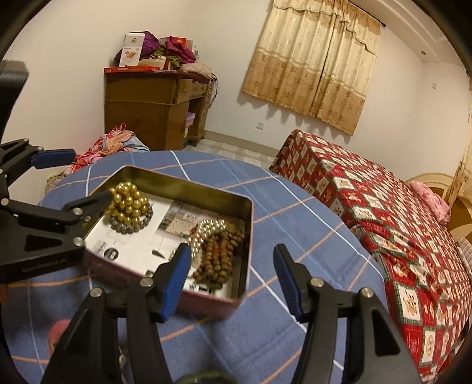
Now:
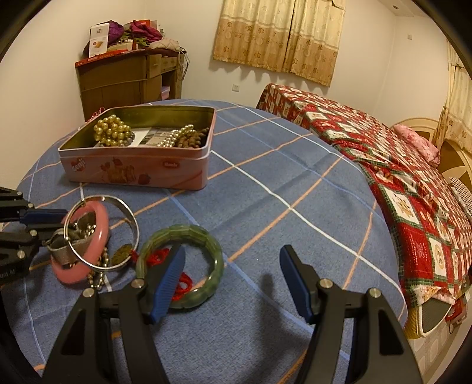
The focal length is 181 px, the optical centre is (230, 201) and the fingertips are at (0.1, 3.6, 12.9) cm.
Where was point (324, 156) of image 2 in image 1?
[352, 261]
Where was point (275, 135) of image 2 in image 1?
[308, 230]
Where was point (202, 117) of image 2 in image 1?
[235, 201]
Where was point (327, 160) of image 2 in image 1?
[355, 268]
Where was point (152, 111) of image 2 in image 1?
[177, 182]
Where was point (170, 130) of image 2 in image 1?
[196, 212]
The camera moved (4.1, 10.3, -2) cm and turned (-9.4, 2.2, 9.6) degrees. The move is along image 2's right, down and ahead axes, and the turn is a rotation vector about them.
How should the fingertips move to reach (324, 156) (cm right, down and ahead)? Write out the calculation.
Match in image 1: (352, 261)
Lens distortion: too large to triangulate
Depth by eye: about 27.9 cm
Right of the camera: about 16.5 cm
Down from the camera: about -7.8 cm
Offset = (right, down, depth) - fingertips = (16.5, -7.8, 27.9) - (0.1, 3.6, 12.9) = (16.4, -11.4, 15.0) cm
Is that point where the fingertips would close? no
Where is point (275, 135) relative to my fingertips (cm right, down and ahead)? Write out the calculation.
Match in image 1: (308, 230)
Lens distortion: too large to triangulate
Depth by eye: about 31.8 cm
Right of the camera: about 8.5 cm
Down from the camera: about -12.4 cm
Offset = (right, down, depth) - fingertips = (8.5, -12.4, 31.8) - (0.1, 3.6, 12.9) = (8.4, -16.0, 18.9) cm
Is that point where the fingertips would close? no
